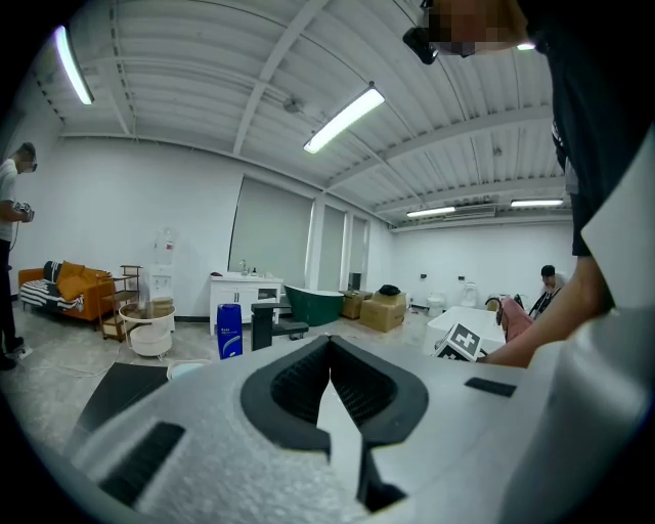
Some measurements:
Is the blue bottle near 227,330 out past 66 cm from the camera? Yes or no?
No
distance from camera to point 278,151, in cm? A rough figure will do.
Roughly 231 cm.
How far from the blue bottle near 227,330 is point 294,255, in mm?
Roughly 2972 mm in a straight line.
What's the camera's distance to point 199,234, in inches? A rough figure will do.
That's 80 in.
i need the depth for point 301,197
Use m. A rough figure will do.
Somewhere near 3.28 m.
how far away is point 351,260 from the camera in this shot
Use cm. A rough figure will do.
That's 427 cm.
